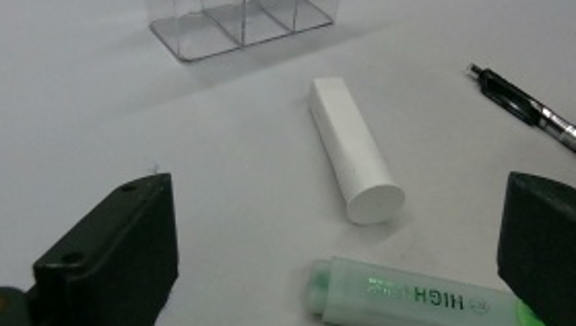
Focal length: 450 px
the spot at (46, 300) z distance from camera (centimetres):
6.5
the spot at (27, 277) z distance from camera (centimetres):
17.3
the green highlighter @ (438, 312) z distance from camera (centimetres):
16.2
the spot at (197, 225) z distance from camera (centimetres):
19.7
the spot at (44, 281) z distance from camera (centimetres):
6.5
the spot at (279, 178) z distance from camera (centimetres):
22.2
